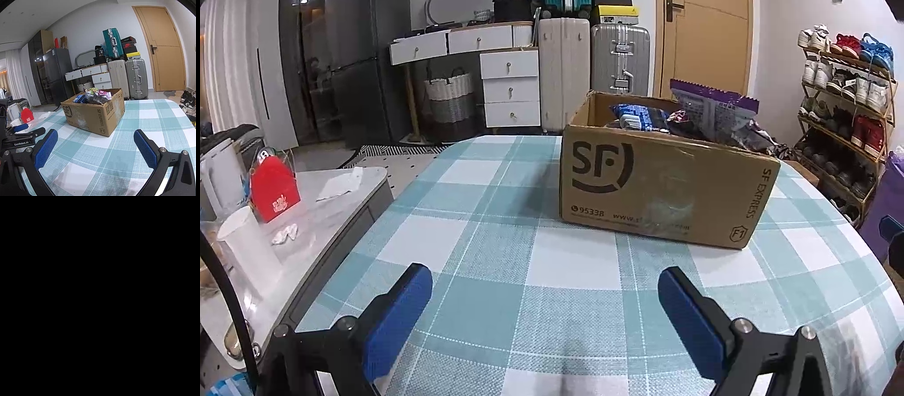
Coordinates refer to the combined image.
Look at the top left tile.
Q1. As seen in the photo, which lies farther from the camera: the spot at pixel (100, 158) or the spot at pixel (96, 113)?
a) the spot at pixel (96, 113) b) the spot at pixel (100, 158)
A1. a

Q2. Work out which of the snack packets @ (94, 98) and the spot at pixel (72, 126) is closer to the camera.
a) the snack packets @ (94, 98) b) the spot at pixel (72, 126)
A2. a

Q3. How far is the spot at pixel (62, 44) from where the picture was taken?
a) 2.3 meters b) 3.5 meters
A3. a

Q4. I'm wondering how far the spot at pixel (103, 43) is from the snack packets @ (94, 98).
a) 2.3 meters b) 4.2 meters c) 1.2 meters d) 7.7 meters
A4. a

